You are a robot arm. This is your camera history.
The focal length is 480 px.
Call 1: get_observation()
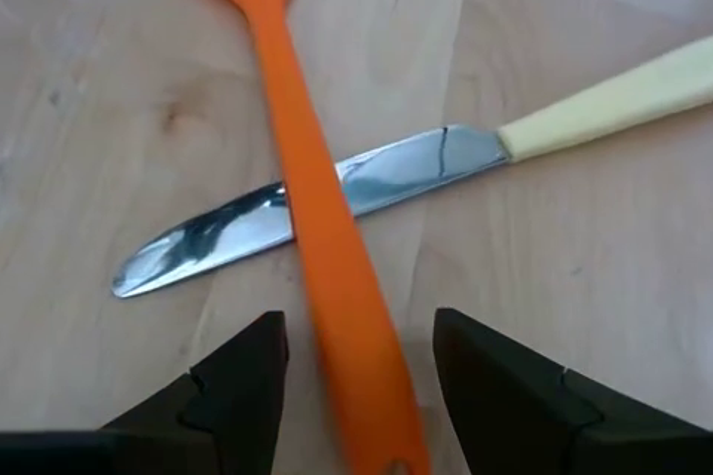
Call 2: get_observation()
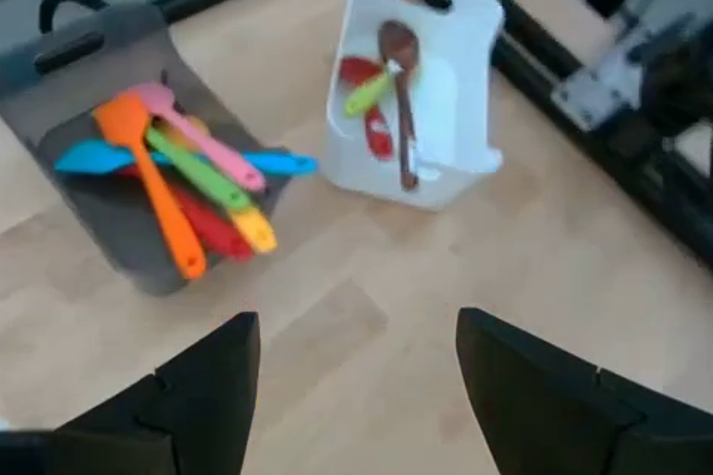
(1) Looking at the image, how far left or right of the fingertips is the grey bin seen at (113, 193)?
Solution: The side-to-side move that centers the gripper on the grey bin seen at (113, 193) is 170 mm to the left.
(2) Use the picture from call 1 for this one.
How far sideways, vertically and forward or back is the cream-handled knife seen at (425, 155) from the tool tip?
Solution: Relative to the jaws and in their own frame, the cream-handled knife seen at (425, 155) is 18 mm to the right, 36 mm up and 20 mm forward.
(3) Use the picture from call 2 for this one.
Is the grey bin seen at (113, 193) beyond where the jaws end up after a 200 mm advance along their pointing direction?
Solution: Yep
